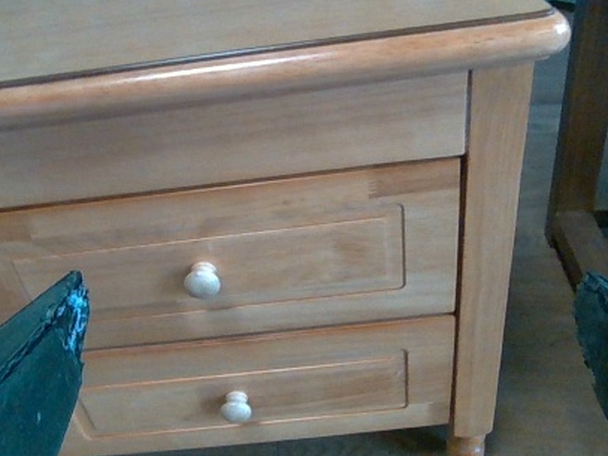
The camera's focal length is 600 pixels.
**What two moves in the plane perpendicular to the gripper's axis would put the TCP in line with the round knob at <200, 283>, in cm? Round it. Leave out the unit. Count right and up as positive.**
-6, -22

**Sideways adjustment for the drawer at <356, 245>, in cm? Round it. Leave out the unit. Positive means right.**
5

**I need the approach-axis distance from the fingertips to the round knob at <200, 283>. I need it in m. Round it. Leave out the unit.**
0.24

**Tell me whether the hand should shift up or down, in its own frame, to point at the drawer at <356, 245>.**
down

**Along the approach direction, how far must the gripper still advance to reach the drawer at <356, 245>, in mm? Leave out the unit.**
253

